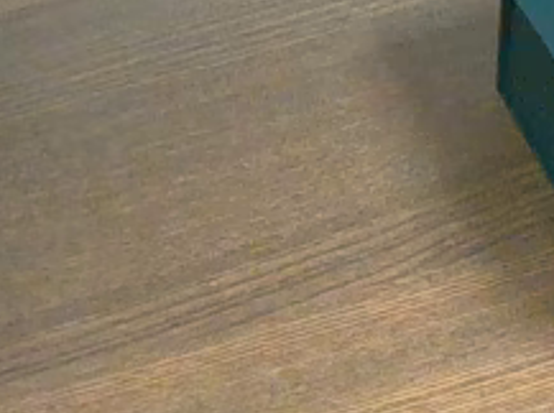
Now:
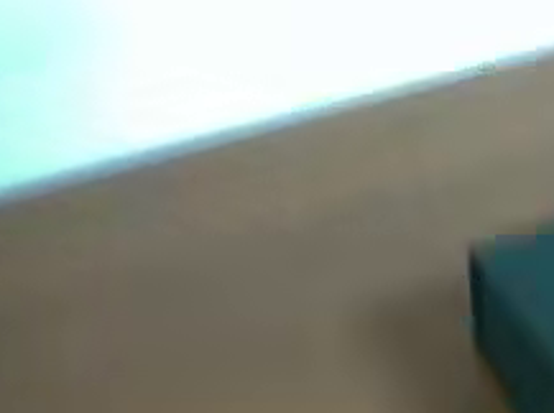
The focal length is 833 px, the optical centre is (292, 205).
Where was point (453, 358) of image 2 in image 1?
[469, 96]
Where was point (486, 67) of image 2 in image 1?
out of view
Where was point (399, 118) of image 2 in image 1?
out of view
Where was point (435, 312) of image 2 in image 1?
[451, 43]
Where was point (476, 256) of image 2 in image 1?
out of view
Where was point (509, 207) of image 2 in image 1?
out of view
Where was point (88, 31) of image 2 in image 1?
out of view
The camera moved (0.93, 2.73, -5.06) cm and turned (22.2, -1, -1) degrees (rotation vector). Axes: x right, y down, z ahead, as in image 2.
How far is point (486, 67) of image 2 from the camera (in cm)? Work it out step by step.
Same point in image 1: out of view, so can't triangulate
Depth by eye ≈ 76.3 cm
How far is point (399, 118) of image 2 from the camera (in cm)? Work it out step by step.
Same point in image 1: out of view, so can't triangulate
Depth by eye ≈ 72.1 cm
